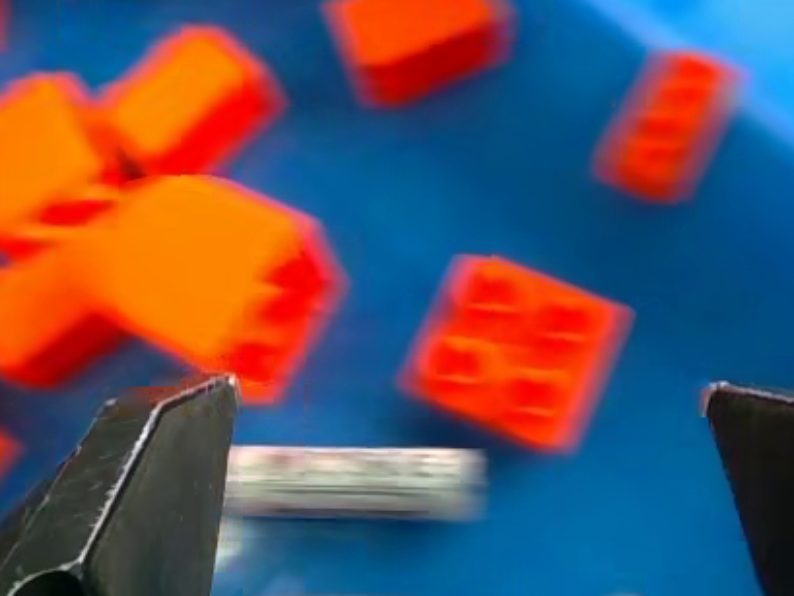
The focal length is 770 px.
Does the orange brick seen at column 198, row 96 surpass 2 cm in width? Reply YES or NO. YES.
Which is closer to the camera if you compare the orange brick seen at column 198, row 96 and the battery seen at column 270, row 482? The battery.
